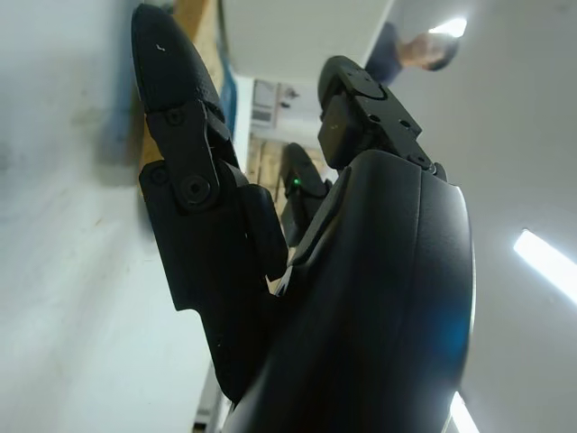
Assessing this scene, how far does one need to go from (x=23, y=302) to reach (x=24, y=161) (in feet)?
0.170

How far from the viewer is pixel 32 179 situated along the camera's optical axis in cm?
9.5

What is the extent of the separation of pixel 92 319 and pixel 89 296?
1.5 cm

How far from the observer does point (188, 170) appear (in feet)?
0.245

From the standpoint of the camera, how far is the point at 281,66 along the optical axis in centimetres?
33.3

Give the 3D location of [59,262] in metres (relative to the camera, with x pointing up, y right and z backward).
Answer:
(-0.022, -0.093, -0.113)

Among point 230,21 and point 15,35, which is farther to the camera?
point 230,21

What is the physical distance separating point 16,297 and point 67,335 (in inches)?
1.62

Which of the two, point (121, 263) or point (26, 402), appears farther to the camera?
point (121, 263)

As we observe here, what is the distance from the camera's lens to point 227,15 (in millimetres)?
275

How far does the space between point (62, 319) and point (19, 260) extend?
0.042 metres

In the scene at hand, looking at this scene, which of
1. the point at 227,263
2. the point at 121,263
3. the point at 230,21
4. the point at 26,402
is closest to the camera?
the point at 227,263

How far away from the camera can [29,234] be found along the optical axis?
0.097 m

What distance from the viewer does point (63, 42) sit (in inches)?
3.85

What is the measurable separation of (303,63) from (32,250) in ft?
1.062

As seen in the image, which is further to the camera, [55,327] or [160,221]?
[55,327]

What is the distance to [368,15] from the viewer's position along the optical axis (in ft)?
0.871

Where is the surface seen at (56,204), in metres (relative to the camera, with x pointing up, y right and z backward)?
(0.003, -0.089, -0.107)

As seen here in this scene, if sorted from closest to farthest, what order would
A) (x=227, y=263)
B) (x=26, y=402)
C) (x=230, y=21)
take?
(x=227, y=263)
(x=26, y=402)
(x=230, y=21)

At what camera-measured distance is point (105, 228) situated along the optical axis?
14.3 cm

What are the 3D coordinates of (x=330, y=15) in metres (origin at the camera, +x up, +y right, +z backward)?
(0.196, 0.052, -0.269)

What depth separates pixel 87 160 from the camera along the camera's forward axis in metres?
0.122

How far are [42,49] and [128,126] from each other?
0.197 ft
